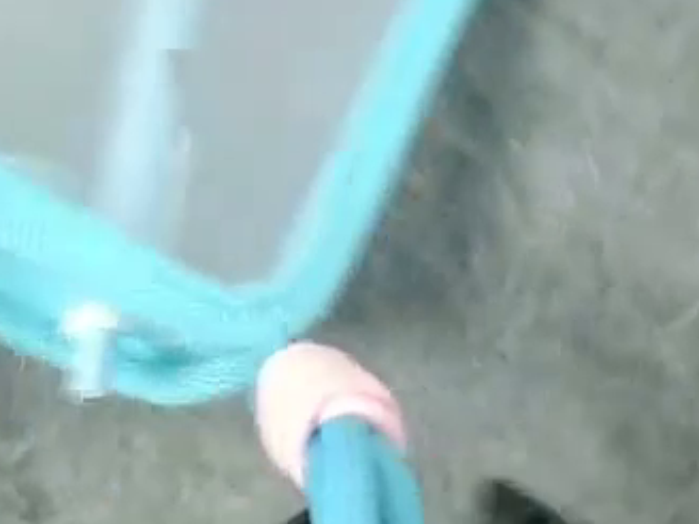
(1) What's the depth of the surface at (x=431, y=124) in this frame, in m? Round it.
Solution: 0.26 metres
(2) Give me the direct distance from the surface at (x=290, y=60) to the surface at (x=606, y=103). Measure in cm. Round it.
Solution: 9 centimetres
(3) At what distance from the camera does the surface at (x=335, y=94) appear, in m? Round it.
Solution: 0.26 metres
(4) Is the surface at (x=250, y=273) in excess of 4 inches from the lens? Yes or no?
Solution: yes
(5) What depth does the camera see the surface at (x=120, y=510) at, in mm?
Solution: 242 millimetres
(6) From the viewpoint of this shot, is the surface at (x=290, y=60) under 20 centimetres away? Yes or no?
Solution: no
